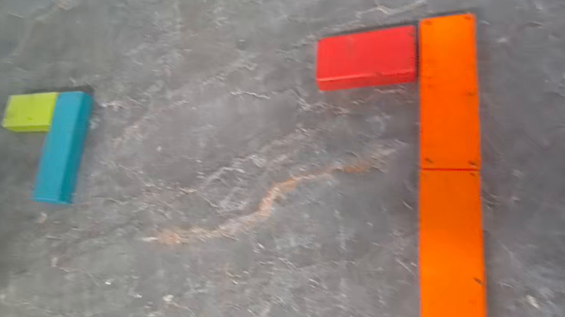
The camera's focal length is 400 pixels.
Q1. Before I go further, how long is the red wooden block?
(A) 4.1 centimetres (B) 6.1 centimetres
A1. B

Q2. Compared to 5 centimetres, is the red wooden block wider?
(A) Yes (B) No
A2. B

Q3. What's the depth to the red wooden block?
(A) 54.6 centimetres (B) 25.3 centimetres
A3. B

